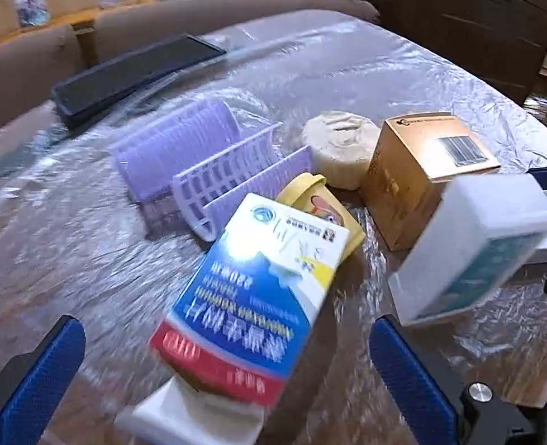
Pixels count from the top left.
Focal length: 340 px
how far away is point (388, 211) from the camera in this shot 17.5 centimeters
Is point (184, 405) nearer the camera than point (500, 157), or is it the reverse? point (184, 405)
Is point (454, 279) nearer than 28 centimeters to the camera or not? yes
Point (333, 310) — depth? 15.6 centimeters
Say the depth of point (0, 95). 78.0 centimeters
